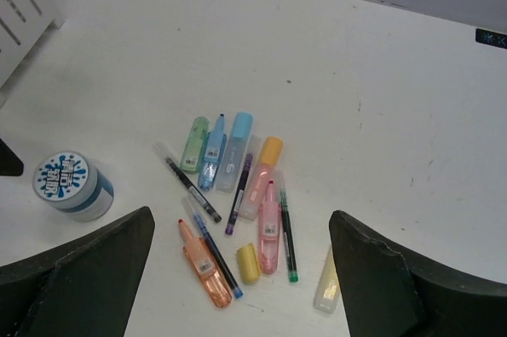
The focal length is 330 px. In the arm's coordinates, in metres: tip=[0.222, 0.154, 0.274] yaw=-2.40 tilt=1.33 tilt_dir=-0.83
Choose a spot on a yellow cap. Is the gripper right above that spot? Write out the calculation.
Yellow cap: pixel (249, 265)
Spot straight below the gripper: (249, 292)
Offset right in the image: about -0.001 m
Offset up in the image: about 0.027 m
Image right, in the arm's axes = (cos(yaw), sin(yaw)) = (cos(-2.40), sin(-2.40)) = (-0.737, -0.675)
Image up, in the arm's axes = (-sin(yaw), cos(yaw)) = (0.675, -0.737)
Move = offset right * image right + offset up * image up = -0.001 * (-0.737, -0.675) + 0.027 * (0.675, -0.737) = (0.019, -0.019) m
Goal = tip + move = (0.222, 0.154) + (0.019, -0.019) = (0.241, 0.135) m
Length of the move = sqrt(0.019^2 + (-0.019)^2) = 0.027 m
Lined up (within 0.02 m)? 0.027 >= 0.02, so no
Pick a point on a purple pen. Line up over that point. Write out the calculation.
Purple pen: pixel (255, 142)
Spot straight below the gripper: (249, 292)
Offset right in the image: about 0.005 m
Offset up in the image: about 0.199 m
Image right, in the arm's axes = (cos(yaw), sin(yaw)) = (cos(-2.40), sin(-2.40)) = (-0.737, -0.675)
Image up, in the arm's axes = (-sin(yaw), cos(yaw)) = (0.675, -0.737)
Move = offset right * image right + offset up * image up = 0.005 * (-0.737, -0.675) + 0.199 * (0.675, -0.737) = (0.131, -0.150) m
Goal = tip + move = (0.222, 0.154) + (0.131, -0.150) = (0.353, 0.004) m
Length of the move = sqrt(0.131^2 + (-0.150)^2) = 0.199 m
Lined up before the move (within 0.02 m)? 0.199 >= 0.02, so no
